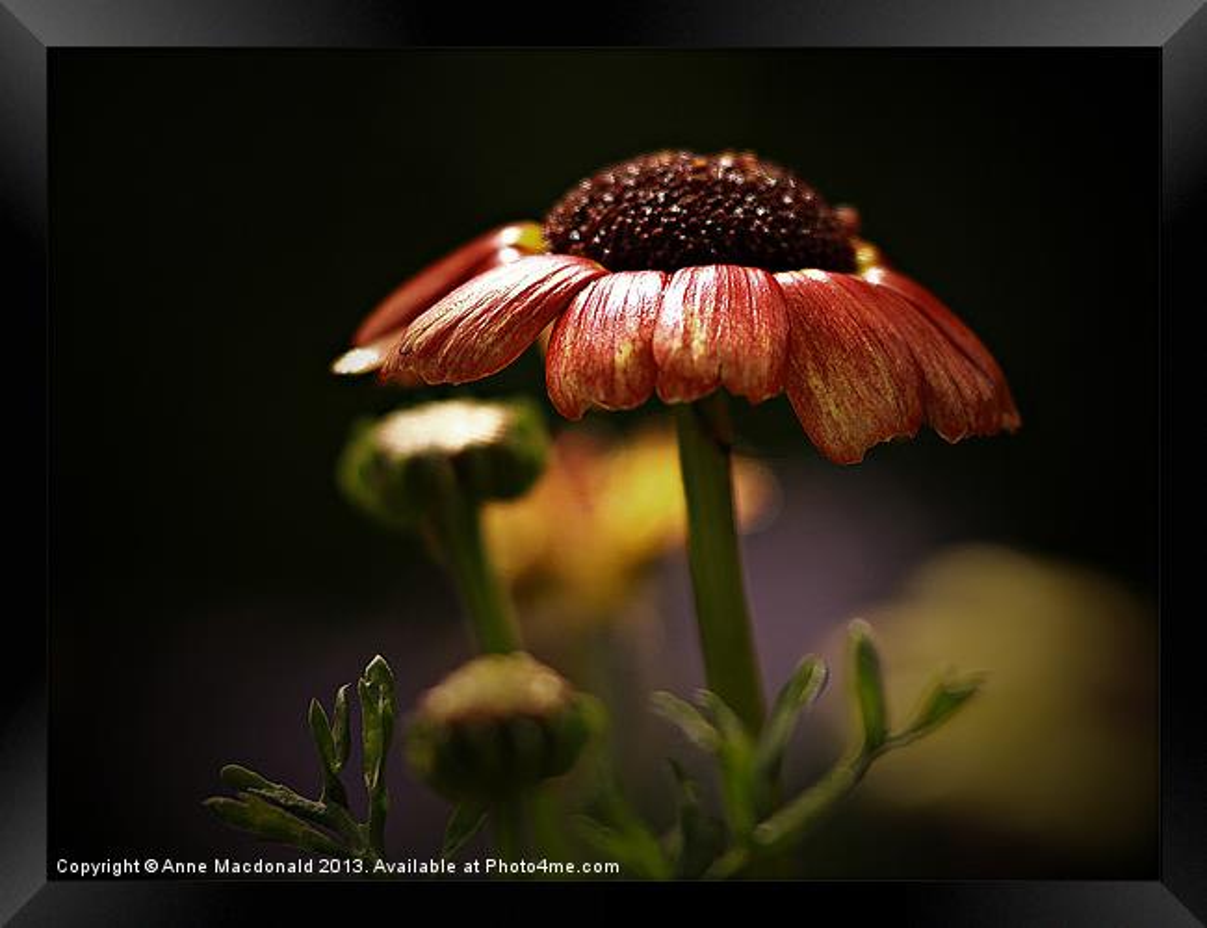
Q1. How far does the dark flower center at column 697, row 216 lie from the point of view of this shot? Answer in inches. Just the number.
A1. 7.4

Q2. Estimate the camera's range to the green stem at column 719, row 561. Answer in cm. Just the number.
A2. 19.3

